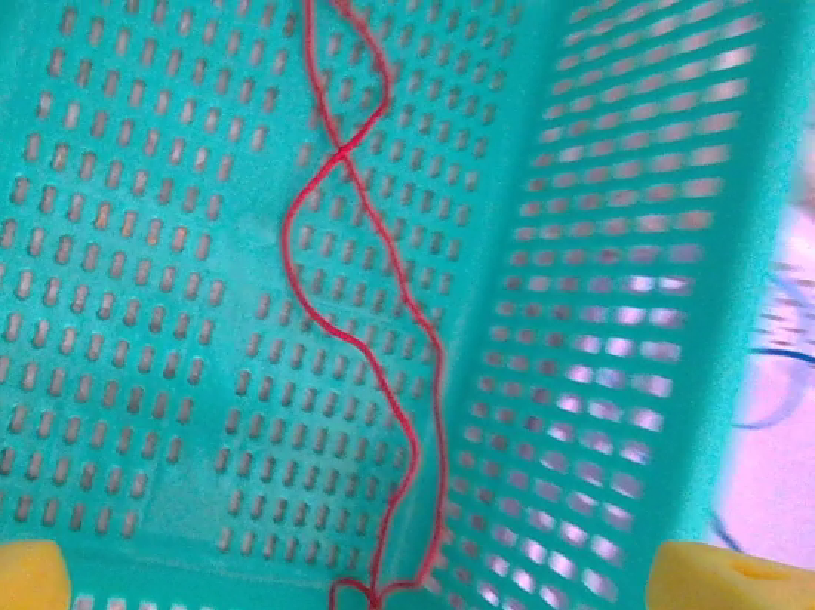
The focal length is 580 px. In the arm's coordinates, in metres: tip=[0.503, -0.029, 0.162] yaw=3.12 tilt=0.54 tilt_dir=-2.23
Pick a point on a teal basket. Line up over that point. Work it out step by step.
Teal basket: at (101, 376)
Going straight down, the gripper lands at: (236, 442)
Offset right in the picture: about -0.048 m
Offset up in the picture: about 0.026 m
Picture right, in the arm's axes = (cos(yaw), sin(yaw)) = (cos(3.12), sin(3.12)) = (-1.000, 0.022)
Picture up, in the arm's axes = (-sin(yaw), cos(yaw)) = (-0.022, -1.000)
Move = offset right * picture right + offset up * picture up = -0.048 * (-1.000, 0.022) + 0.026 * (-0.022, -1.000) = (0.047, -0.027) m
New position = tip + move = (0.503, -0.029) + (0.047, -0.027) = (0.550, -0.056) m
Distance to move = sqrt(0.047^2 + (-0.027)^2) = 0.054 m
Lined up before the move (within 0.02 m)? 0.054 >= 0.02, so no
